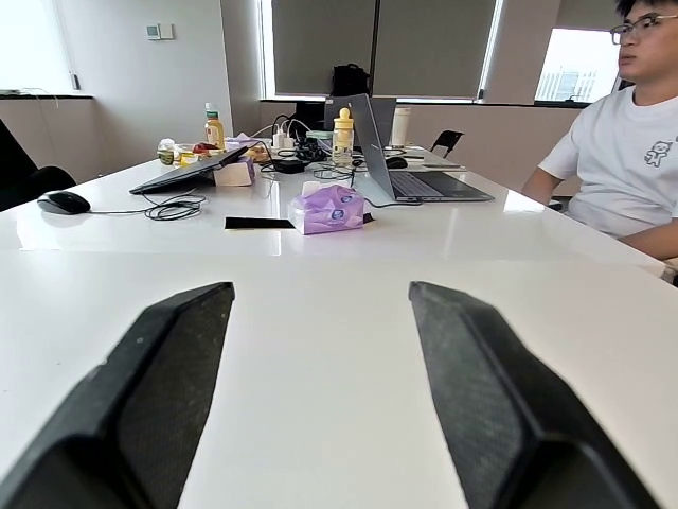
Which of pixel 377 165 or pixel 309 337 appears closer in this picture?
pixel 309 337

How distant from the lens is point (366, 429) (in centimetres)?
22.5

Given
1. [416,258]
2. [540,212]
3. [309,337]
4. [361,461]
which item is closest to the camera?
[361,461]

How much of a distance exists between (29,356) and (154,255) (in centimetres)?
21.7

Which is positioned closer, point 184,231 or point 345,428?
point 345,428

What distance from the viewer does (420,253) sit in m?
0.497

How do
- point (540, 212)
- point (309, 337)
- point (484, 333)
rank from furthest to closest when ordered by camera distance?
point (540, 212)
point (309, 337)
point (484, 333)

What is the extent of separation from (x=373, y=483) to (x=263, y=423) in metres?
0.083

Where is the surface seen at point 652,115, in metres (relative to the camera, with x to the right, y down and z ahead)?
(0.820, -0.401, 0.806)

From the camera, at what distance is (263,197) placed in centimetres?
76.4

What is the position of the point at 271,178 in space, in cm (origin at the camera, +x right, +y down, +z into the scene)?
(-17.6, -28.0, 95.9)

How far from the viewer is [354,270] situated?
44.1 cm

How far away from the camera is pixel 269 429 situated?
0.223 meters

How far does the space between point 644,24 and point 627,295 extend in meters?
0.824

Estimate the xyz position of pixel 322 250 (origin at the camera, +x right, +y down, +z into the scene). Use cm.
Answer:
(-1.3, -3.4, 49.9)

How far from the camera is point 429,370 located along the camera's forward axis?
86mm

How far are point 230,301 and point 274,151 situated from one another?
123.5 centimetres

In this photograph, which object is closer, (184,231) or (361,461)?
(361,461)

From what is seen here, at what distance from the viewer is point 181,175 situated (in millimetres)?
744

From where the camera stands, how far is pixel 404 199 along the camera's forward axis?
0.749 metres

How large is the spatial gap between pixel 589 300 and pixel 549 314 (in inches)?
2.87

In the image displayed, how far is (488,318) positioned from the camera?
0.226 ft

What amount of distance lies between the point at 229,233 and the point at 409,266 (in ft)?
1.015
